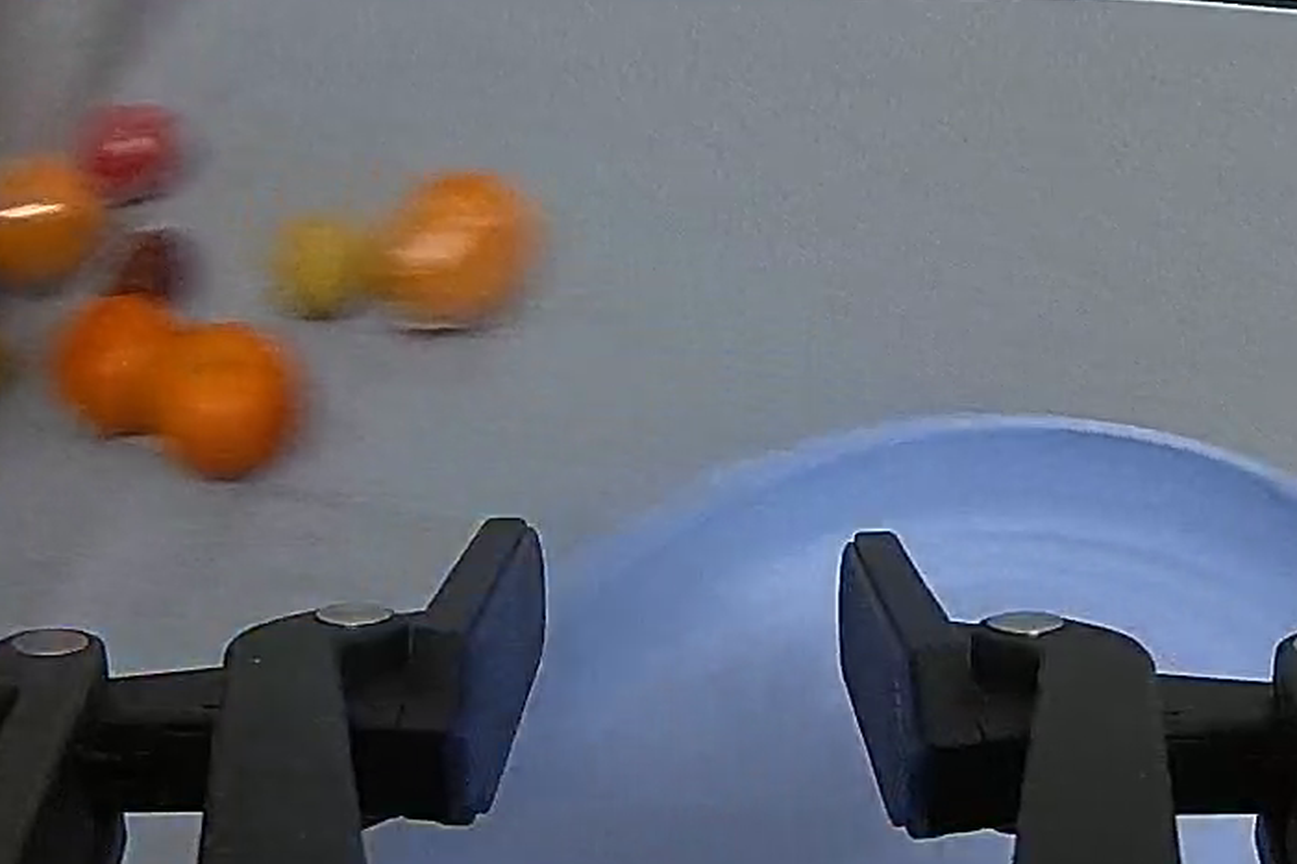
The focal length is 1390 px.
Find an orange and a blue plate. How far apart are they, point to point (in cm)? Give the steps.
Orange: pixel (226, 411), depth ≈ 31.3 cm
Blue plate: pixel (689, 770), depth ≈ 24.6 cm
Gap across the image ≈ 12.4 cm
Depth gap = 31.3 - 24.6 = 6.7 cm
Distance = √(gap across the image² + depth gap²) = √(12.4² + 6.7²) = 14.1 cm
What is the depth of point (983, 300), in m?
0.320
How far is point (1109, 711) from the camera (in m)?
0.084
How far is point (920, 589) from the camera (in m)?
0.121
